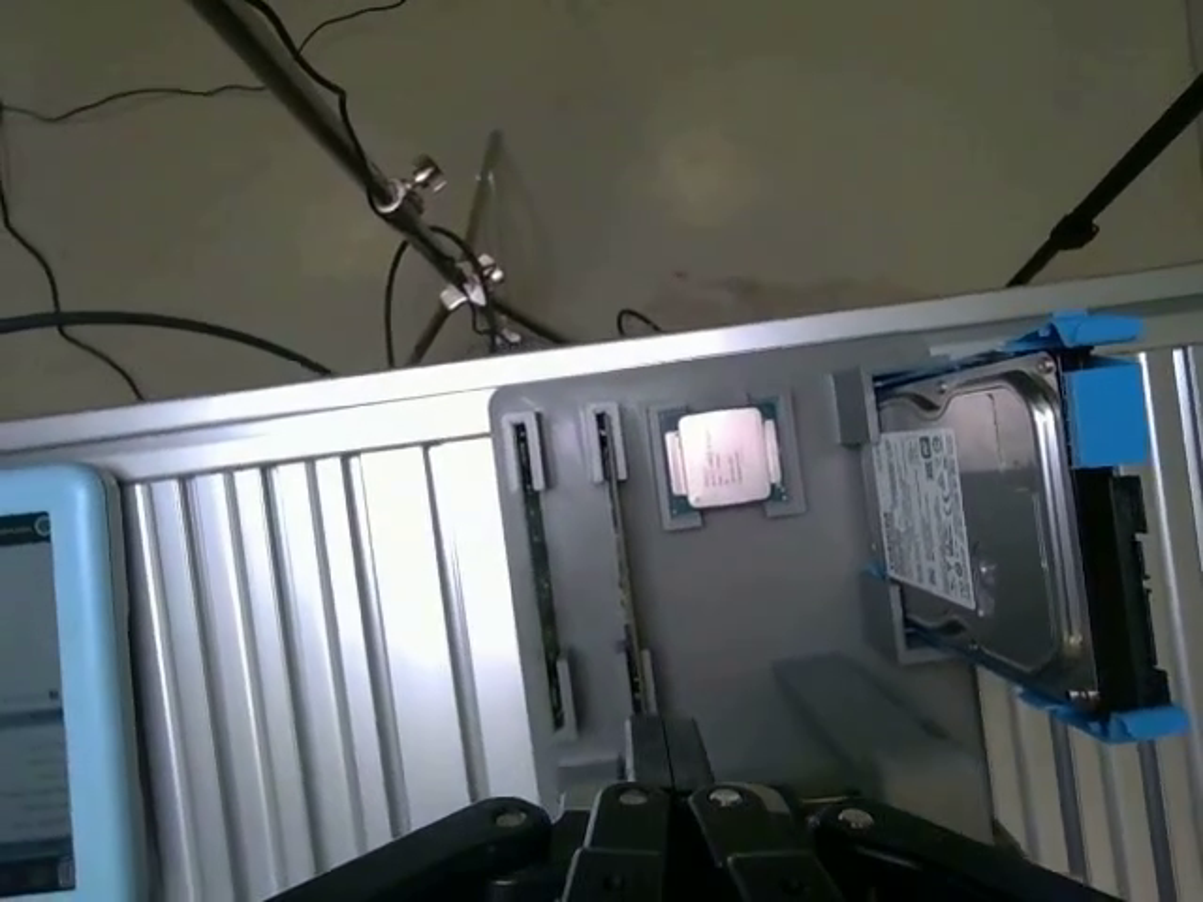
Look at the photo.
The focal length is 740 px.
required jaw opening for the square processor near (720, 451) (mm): 51
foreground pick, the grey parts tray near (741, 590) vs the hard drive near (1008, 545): hard drive
